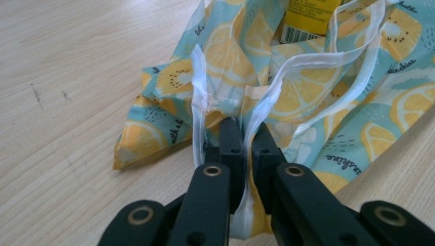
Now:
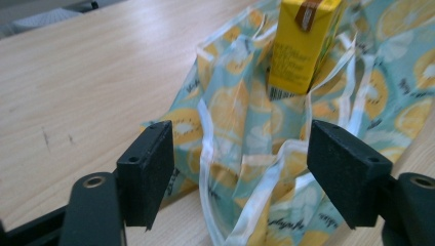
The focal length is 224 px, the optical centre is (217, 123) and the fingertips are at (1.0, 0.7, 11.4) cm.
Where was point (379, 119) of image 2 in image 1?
[410, 61]
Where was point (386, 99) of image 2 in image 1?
[417, 35]
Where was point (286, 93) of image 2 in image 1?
[305, 35]
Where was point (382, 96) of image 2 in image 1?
[408, 33]
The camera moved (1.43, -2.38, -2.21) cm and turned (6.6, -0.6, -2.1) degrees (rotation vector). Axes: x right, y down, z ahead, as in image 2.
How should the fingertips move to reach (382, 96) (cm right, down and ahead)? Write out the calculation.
Same point in image 1: (408, 33)
Lens distortion: small
Without the rotation = (408, 33) rotated by (-6.6, 0.6, 2.1) degrees = (408, 68)
Parallax in y = 68 - 96 = -28 px
Pixels from centre = 68 - 123 = -55 px
Depth = (focal length * move down - pixels from centre * move ahead) / parallax = (224 * (-2.38) - (-55) * (-2.21)) / (-28) = (-533.12 - 121.55) / (-28) = -654.67 / (-28) = 23.4 cm
Right of the camera ≈ 17.4 cm
Down from the camera ≈ -2.8 cm
Offset = (right, down, depth) - fingertips = (17.4, -2.8, 23.4) - (1.0, 0.7, 11.4) = (16.4, -3.5, 12.0) cm
If I closed now, would that point be between the fingertips? no
